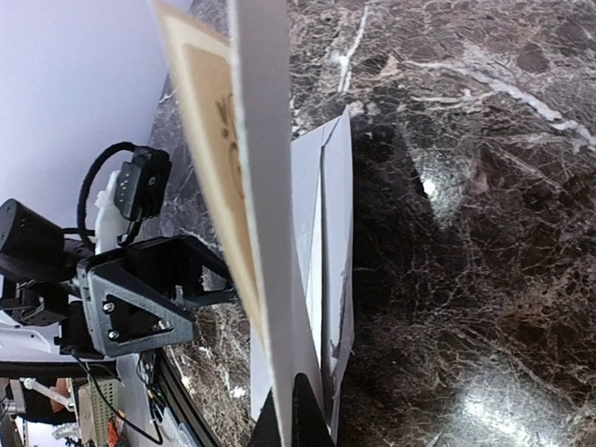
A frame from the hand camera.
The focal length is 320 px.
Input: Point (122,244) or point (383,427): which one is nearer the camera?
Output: Point (383,427), it seems.
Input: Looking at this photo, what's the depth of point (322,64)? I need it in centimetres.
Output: It's about 21.4 centimeters away.
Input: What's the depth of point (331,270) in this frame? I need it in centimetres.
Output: Approximately 18.9 centimeters.
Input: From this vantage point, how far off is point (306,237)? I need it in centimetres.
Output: Estimated at 20.7 centimeters.
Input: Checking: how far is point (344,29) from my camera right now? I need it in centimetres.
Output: 20.0 centimeters.
